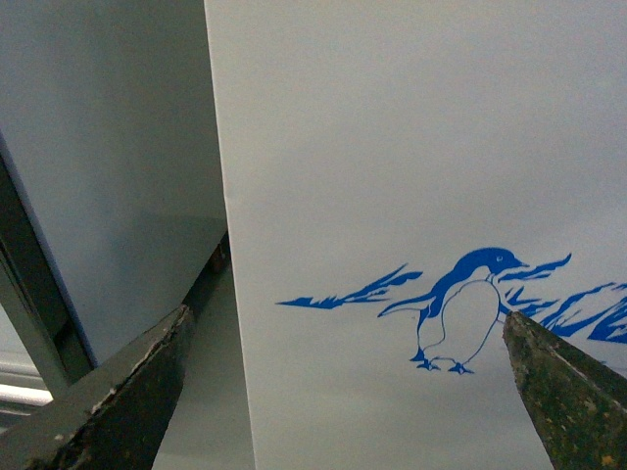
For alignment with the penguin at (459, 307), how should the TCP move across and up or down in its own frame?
Right by 10.5cm and down by 12.7cm.
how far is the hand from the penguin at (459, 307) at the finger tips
22.9cm.
